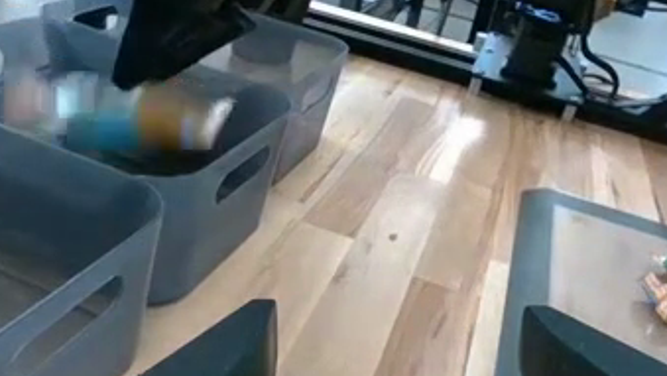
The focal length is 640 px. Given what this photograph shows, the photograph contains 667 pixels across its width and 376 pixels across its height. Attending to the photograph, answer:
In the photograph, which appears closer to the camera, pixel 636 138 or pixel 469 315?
pixel 469 315

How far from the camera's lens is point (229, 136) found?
1.414 feet

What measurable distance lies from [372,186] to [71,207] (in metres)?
0.237

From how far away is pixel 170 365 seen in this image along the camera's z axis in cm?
7.8

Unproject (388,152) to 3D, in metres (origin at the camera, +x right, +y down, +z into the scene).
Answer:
(0.047, -0.029, 0.542)

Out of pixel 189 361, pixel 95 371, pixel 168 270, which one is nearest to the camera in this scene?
pixel 189 361

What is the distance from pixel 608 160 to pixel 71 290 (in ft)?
1.762

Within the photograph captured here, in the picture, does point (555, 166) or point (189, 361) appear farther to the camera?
point (555, 166)

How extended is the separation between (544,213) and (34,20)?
0.393 meters

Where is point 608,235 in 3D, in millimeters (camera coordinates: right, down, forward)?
(212, 37, 482)

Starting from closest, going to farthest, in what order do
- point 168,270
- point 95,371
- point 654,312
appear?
point 95,371 < point 168,270 < point 654,312

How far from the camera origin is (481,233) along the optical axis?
17.75 inches

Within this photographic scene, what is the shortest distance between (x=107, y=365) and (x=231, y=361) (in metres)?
0.211

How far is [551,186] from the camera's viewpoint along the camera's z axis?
1.767ft

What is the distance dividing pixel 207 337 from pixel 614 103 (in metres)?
0.696

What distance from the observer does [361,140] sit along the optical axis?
1.811 feet

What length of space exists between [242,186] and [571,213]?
0.282 metres

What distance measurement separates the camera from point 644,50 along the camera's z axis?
2310 mm

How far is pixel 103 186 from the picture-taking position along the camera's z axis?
287 millimetres

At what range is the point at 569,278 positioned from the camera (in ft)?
1.372

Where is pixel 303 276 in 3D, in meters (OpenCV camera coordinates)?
(-0.017, 0.052, 0.373)

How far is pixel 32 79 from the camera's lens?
1.492 ft

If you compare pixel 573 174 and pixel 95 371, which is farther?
pixel 573 174
